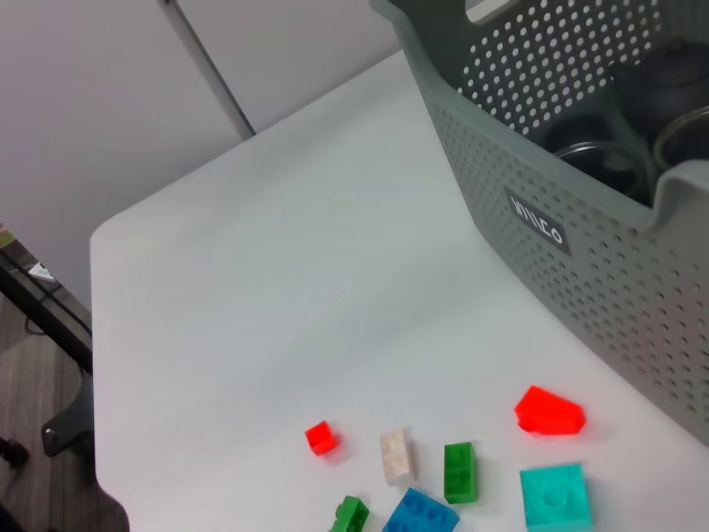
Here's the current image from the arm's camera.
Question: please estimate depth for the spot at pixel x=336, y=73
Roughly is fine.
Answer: approximately 32 inches

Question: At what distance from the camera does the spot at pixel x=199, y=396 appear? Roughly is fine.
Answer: approximately 20 inches

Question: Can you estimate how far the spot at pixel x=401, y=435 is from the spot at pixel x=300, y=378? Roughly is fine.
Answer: approximately 4 inches

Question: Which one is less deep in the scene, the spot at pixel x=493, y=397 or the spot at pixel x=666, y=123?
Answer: the spot at pixel x=493, y=397

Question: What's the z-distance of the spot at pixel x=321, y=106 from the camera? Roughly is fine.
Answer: approximately 30 inches

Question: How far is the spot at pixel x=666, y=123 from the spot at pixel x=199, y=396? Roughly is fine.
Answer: approximately 16 inches

